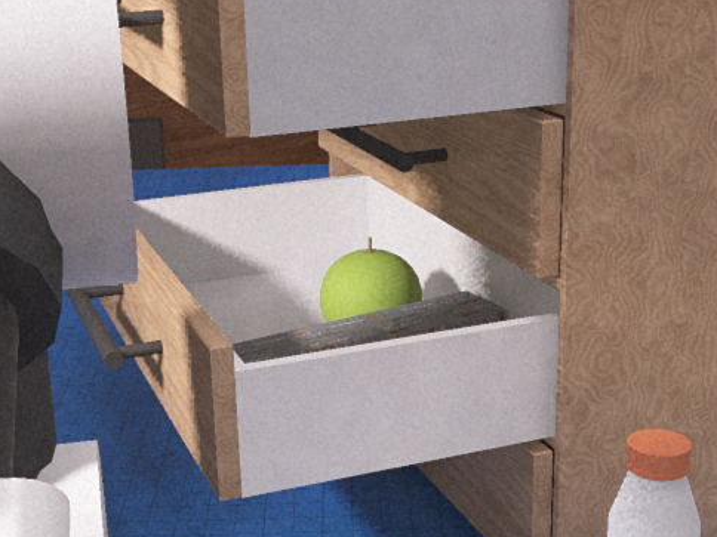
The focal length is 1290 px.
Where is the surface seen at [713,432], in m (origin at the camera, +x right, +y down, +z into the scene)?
(0.205, 0.095, 0.753)

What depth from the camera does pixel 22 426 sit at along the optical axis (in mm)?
522

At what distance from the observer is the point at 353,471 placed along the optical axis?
0.68 meters

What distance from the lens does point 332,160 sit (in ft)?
3.30

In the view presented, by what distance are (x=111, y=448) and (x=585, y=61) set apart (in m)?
0.48

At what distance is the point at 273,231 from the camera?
991mm

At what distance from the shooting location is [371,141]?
798 mm

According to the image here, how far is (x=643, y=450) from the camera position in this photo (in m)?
0.62

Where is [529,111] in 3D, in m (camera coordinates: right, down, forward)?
(0.090, -0.083, 0.686)

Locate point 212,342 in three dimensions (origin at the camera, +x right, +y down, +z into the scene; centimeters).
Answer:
(-7.2, 3.7, 63.7)

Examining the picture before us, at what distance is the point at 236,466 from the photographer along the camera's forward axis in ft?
2.15

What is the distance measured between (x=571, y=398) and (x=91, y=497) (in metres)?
0.29

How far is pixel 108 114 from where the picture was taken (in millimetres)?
342

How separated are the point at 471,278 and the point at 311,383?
0.22 metres

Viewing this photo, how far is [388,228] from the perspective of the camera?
980mm
